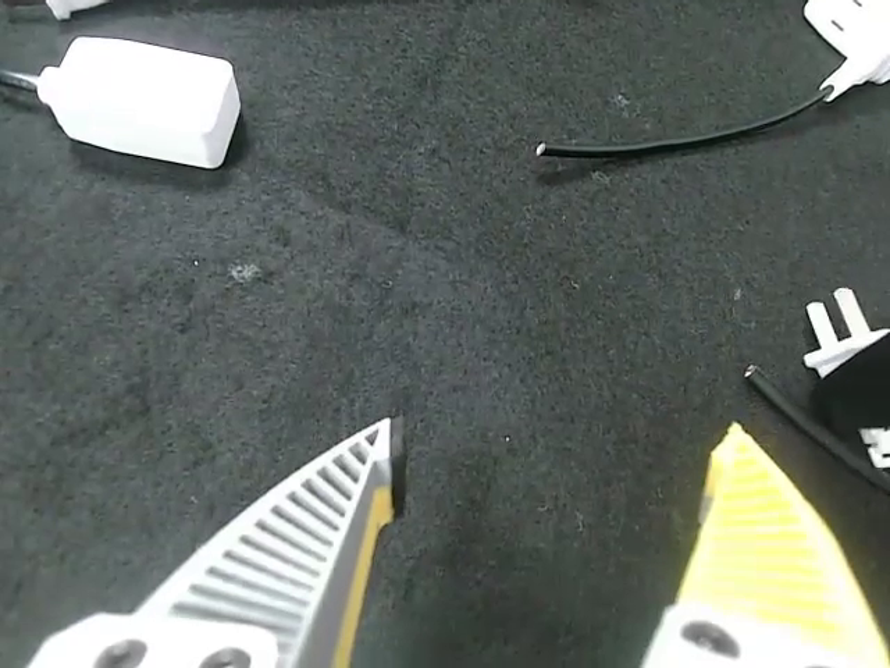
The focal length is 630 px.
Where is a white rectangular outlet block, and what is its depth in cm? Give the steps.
Pixel: (141, 102)
Edge pixels: (128, 152), (149, 44)
Size in the image = sqrt((149 - 128)^2 + (152 - 44)^2) = 110 px
True size ≈ 3.3 cm
Distance = focal length * true size / size in the image = 630 * 3.3 / 110 = 18.9 cm
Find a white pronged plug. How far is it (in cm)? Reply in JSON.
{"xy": [843, 351], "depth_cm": 19.3}
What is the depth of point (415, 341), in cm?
18.3
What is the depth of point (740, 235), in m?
0.218
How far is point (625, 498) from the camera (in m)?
0.172
